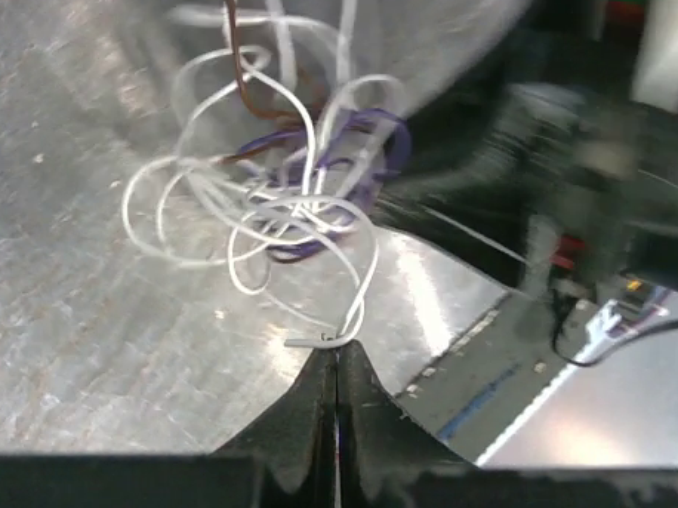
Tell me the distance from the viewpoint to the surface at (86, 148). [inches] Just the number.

7.9

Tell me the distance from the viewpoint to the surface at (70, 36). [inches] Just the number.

7.3

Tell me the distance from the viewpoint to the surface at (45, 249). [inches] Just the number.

8.0

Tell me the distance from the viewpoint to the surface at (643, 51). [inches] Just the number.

5.3

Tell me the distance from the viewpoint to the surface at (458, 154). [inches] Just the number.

7.3

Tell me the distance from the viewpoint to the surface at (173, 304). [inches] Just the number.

9.4

